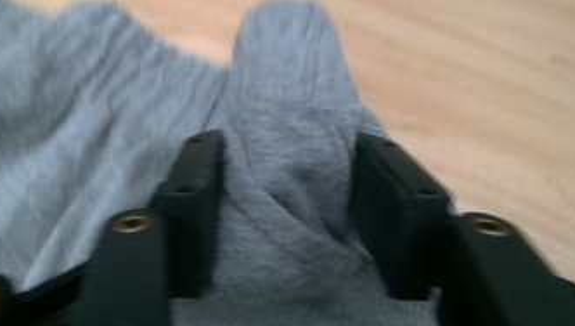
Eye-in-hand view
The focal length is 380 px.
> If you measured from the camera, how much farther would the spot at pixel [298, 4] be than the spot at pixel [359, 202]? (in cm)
6.2 centimetres farther.
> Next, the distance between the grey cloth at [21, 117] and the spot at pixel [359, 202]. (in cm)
It comes to 11.4 centimetres.
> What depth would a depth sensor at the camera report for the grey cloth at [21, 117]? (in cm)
I'd estimate 12.0 centimetres.
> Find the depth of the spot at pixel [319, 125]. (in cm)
It's 11.1 centimetres away.
